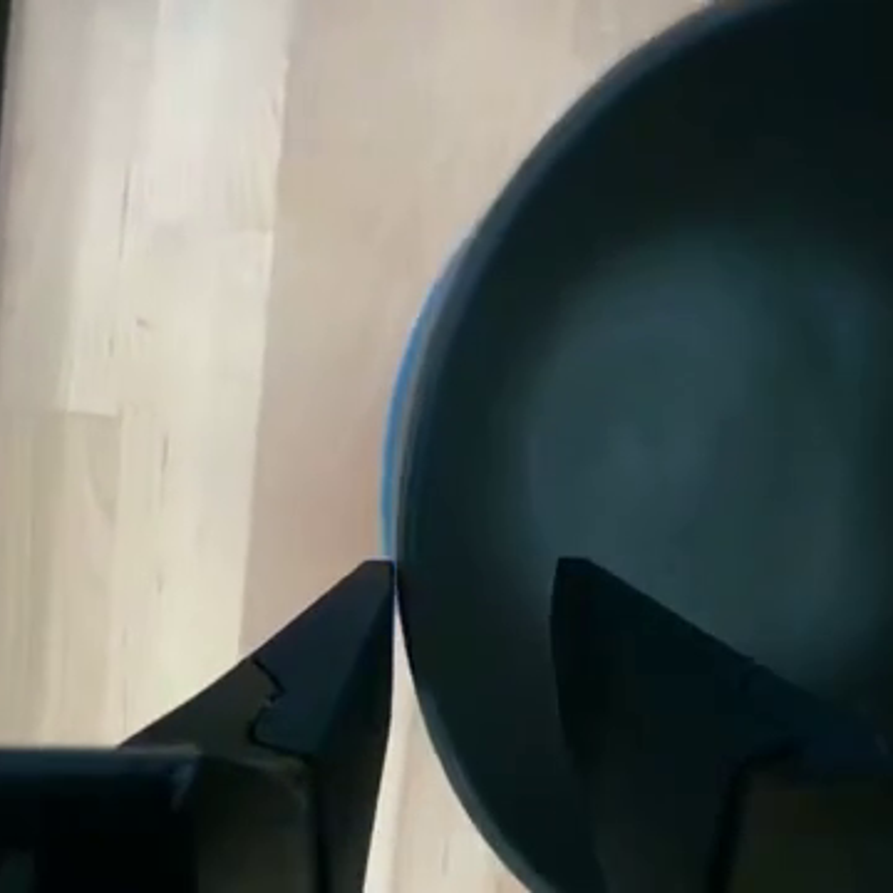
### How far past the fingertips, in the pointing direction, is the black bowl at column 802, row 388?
5.4 centimetres.

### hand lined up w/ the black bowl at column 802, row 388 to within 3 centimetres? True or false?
False.

